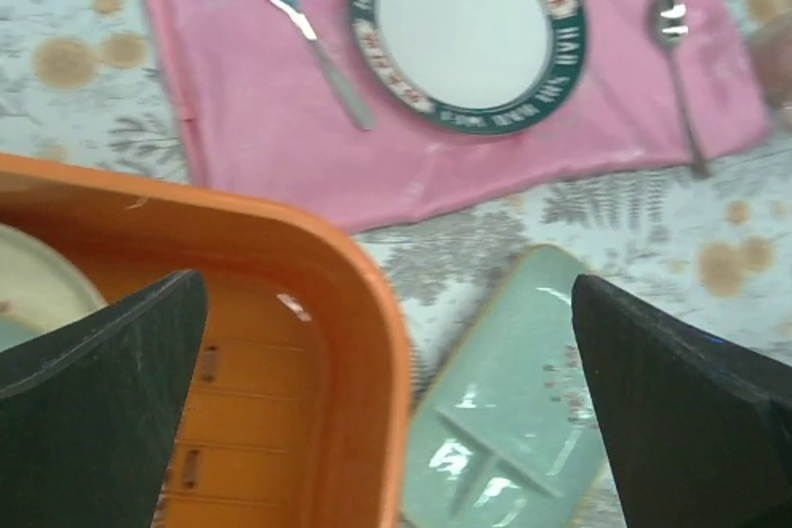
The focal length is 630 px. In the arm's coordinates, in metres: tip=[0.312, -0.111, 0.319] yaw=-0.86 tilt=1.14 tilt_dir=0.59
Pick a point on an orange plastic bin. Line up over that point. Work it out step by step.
Orange plastic bin: pixel (279, 501)
Where the gripper would land: (288, 341)
Gap right in the image ≈ -0.001 m
Gap up in the image ≈ -0.098 m
Image right, in the arm's axes = (cos(yaw), sin(yaw)) = (cos(-0.86), sin(-0.86)) = (0.652, -0.758)
Image up, in the arm's axes = (-sin(yaw), cos(yaw)) = (0.758, 0.652)
Move = gap right * image right + gap up * image up = -0.001 * (0.652, -0.758) + (-0.098) * (0.758, 0.652) = (-0.075, -0.063) m
New position = tip + move = (0.312, -0.111) + (-0.075, -0.063) = (0.237, -0.174) m
Distance to move = sqrt((-0.075)^2 + (-0.063)^2) = 0.098 m
Lined up to begin with (within 0.02 m)? 0.098 >= 0.02, so no
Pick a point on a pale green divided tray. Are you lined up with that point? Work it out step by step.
Pale green divided tray: pixel (506, 447)
Where the gripper would land: (288, 341)
Gap right in the image ≈ 0.160 m
Gap up in the image ≈ -0.072 m
Image right, in the arm's axes = (cos(yaw), sin(yaw)) = (cos(-0.86), sin(-0.86)) = (0.652, -0.758)
Image up, in the arm's axes = (-sin(yaw), cos(yaw)) = (0.758, 0.652)
Move = gap right * image right + gap up * image up = 0.160 * (0.652, -0.758) + (-0.072) * (0.758, 0.652) = (0.050, -0.168) m
New position = tip + move = (0.312, -0.111) + (0.050, -0.168) = (0.362, -0.279) m
Distance to move = sqrt(0.050^2 + (-0.168)^2) = 0.175 m
Lined up (within 0.02 m)? 0.175 >= 0.02, so no
